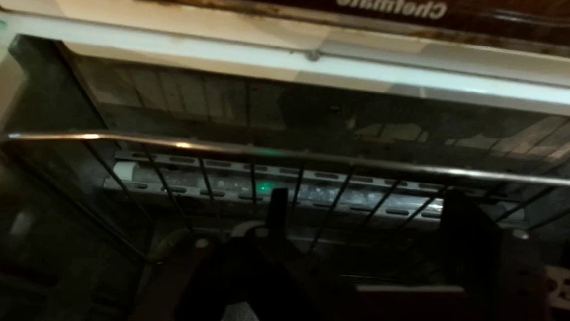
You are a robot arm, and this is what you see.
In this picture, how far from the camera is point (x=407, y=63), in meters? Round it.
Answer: It's 0.17 m away.
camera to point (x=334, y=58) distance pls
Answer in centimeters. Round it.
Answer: Roughly 17 cm from the viewpoint.
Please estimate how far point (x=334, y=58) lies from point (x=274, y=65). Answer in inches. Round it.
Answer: Estimated: 1 in.
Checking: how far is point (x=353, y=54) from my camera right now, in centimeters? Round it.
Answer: 16 cm or so.
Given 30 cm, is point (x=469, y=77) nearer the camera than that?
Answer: Yes.
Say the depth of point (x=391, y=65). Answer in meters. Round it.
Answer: Its depth is about 0.17 m.
